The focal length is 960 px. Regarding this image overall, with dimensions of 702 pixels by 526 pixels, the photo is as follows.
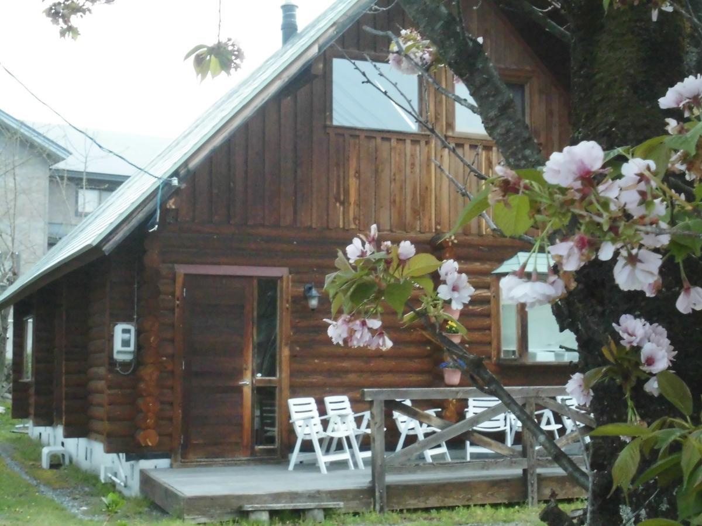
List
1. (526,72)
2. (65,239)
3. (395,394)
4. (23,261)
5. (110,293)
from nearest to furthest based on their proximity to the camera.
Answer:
(395,394)
(110,293)
(526,72)
(65,239)
(23,261)

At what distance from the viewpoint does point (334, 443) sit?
10.3 m

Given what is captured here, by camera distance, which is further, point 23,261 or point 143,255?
point 23,261

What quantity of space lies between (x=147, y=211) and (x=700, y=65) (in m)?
7.72

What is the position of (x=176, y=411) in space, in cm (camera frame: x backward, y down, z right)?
(-1019, 158, -186)

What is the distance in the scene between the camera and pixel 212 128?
9336 millimetres

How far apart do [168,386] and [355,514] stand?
9.29ft

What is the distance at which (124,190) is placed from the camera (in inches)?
632

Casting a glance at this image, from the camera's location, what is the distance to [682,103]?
1659mm

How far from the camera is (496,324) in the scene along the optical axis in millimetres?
11539

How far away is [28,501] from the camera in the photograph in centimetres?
992

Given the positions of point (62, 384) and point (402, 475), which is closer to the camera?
point (402, 475)

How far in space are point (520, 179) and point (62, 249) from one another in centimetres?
1312

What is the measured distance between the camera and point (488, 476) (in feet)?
29.7

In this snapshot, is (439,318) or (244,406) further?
(244,406)

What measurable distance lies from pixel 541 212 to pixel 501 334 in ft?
33.9

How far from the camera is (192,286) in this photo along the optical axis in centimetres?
1041

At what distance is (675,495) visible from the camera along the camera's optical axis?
1598 millimetres

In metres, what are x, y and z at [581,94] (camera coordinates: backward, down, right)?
(-2.03, -0.36, 0.49)

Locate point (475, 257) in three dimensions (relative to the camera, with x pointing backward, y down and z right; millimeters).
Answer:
(-11578, -67, 1503)

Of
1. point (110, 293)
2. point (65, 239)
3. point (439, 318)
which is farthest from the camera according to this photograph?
point (65, 239)

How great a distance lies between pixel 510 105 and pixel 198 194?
8657 millimetres

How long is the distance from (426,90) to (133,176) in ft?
28.4
